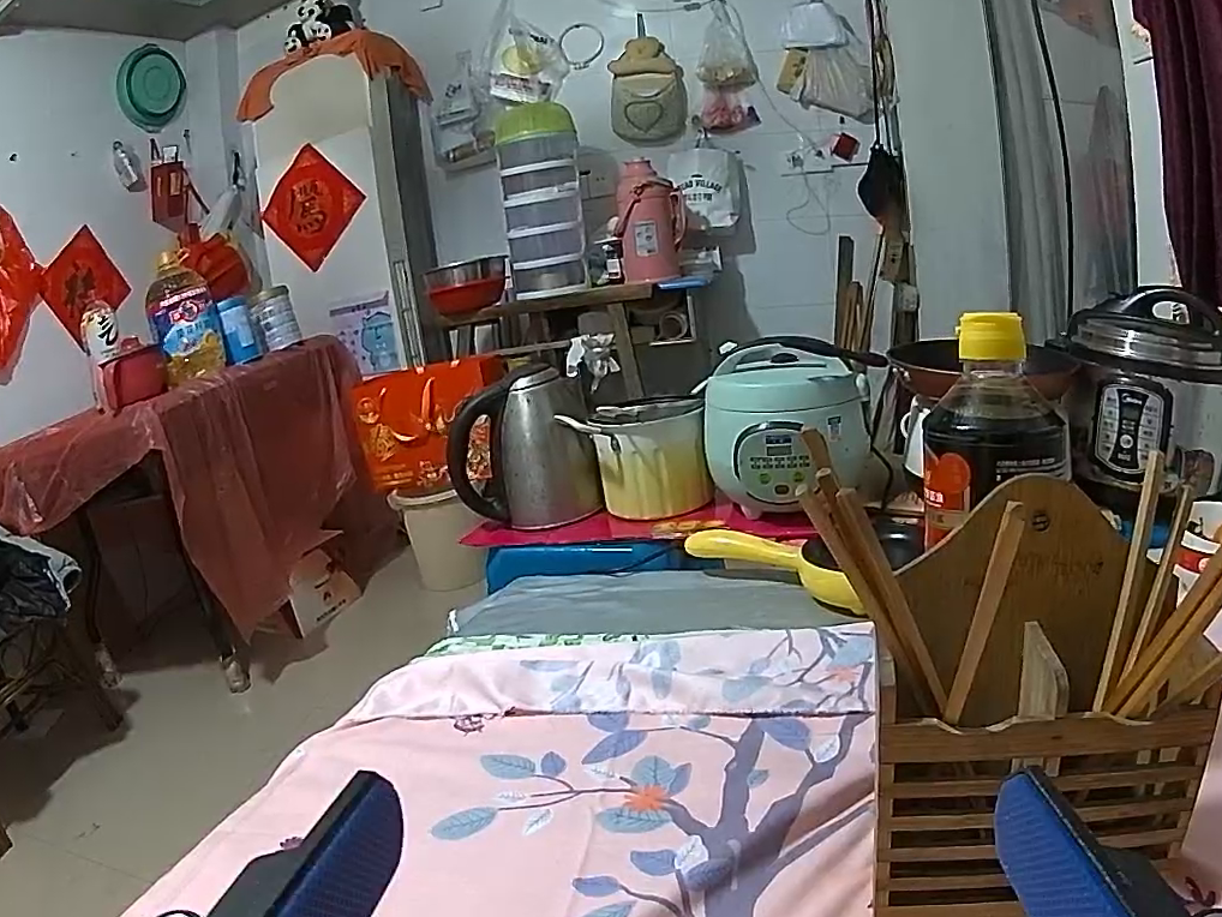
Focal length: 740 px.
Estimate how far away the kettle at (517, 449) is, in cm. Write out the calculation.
Physical size ≈ 21.8 cm
Endpoints: (497, 383), (541, 528)
Apparent size = √((541 − 497)² + (528 − 383)²) = 152 px
Distance = focal length × physical size ÷ apparent size = 740 × 21.8 ÷ 152 = 106.1 cm
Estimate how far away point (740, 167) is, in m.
2.136
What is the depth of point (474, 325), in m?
2.135
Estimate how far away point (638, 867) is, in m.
0.361
